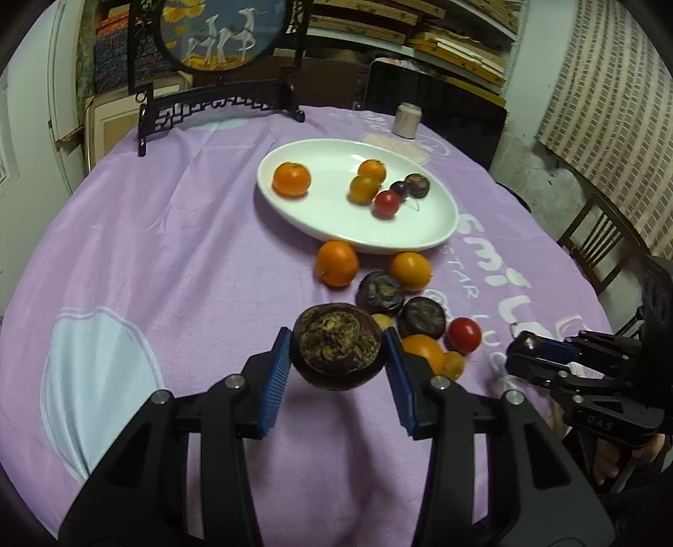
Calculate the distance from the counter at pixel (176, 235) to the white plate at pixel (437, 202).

About 32.9 cm.

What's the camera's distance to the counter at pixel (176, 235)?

About 22.8 cm.

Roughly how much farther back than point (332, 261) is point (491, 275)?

About 7.1 cm.

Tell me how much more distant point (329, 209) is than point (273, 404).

About 22.2 cm.

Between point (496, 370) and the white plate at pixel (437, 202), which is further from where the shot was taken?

The white plate at pixel (437, 202).

